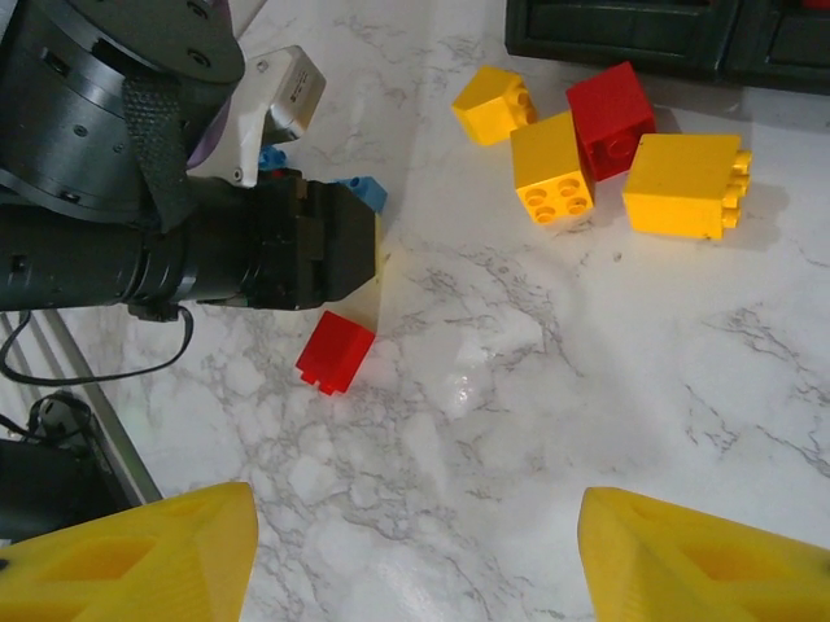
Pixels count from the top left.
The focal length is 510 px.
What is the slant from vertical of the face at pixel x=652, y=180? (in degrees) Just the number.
90

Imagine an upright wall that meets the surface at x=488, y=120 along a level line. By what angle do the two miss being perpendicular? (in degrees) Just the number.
90

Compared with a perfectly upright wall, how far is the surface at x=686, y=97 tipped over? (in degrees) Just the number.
90

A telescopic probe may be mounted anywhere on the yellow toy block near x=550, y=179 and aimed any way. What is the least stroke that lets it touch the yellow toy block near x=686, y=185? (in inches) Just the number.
0.9

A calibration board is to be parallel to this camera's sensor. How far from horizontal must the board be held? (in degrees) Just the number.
38

